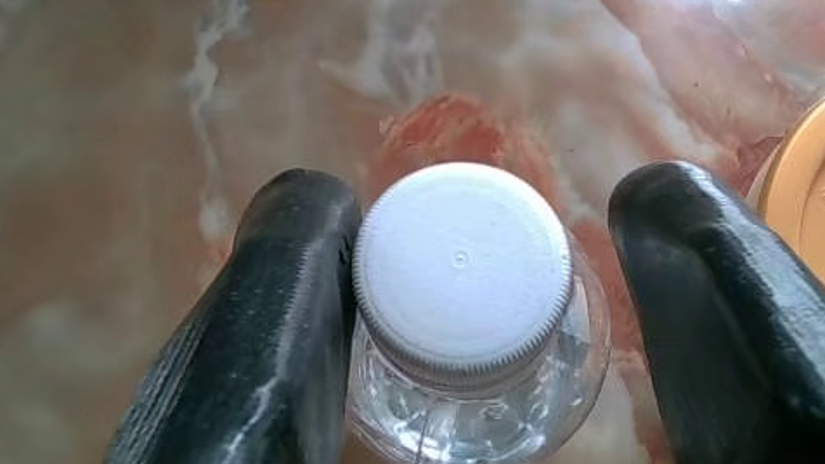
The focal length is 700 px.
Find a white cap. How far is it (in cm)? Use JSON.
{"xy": [463, 281], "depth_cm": 8.8}
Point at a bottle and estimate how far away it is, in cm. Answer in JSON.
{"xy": [479, 359], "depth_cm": 8.4}
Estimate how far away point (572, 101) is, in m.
0.250
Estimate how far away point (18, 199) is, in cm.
24.8
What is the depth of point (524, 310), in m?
0.086
